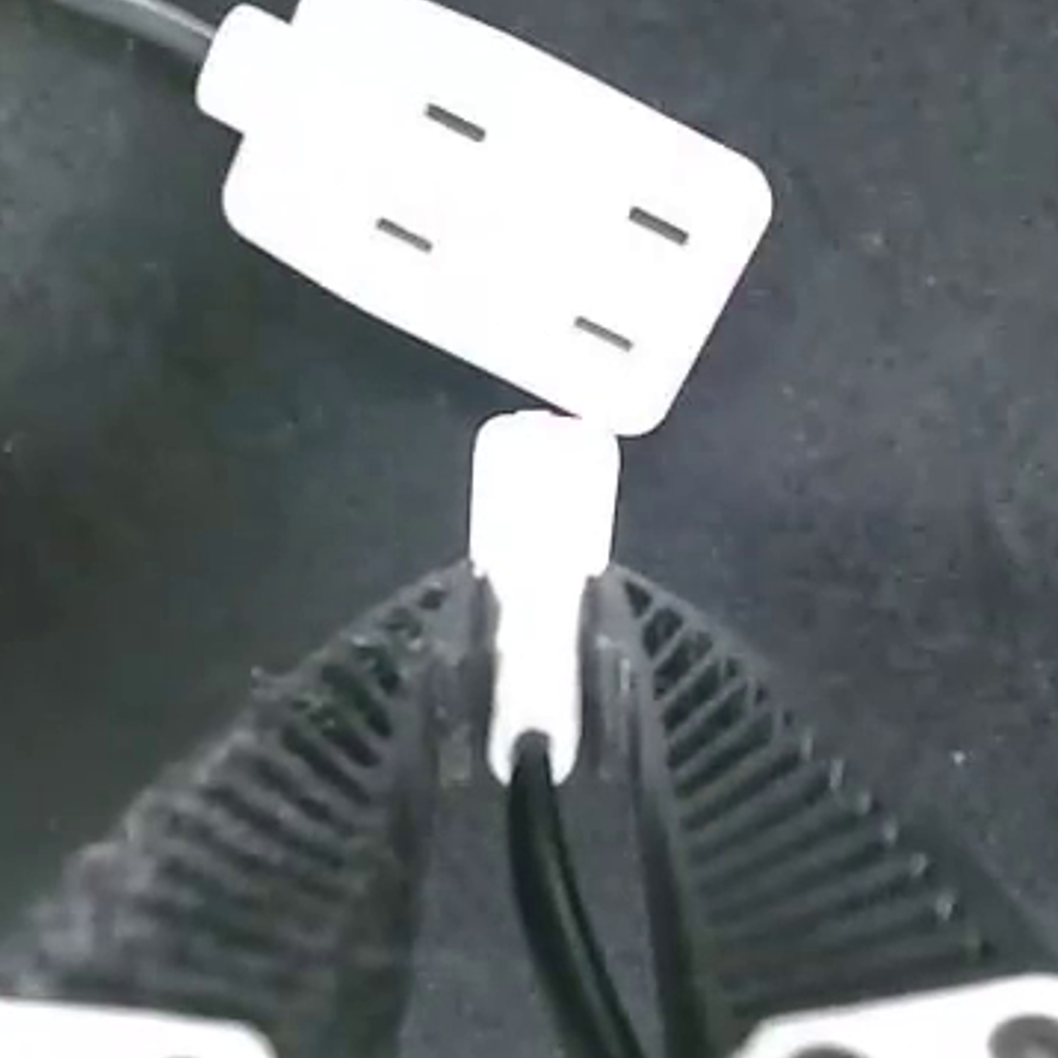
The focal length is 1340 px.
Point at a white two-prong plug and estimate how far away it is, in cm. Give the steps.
Location: (542, 557)
Edge pixels: (525, 733), (550, 415)
Apparent span = sqrt((550 - 525)^2 + (733 - 415)^2) = 319 px
Actual span: about 3.2 cm
Distance = focal length * actual span / apparent span = 1340 * 3.2 / 319 = 13.4 cm
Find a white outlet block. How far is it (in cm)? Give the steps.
Location: (477, 217)
Edge pixels: (208, 59), (718, 314)
Apparent span = sqrt((718 - 208)^2 + (314 - 59)^2) = 570 px
Actual span: about 5.8 cm
Distance = focal length * actual span / apparent span = 1340 * 5.8 / 570 = 13.6 cm
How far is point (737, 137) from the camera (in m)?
0.14
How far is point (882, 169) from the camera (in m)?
0.14
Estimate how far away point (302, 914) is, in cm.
8.7
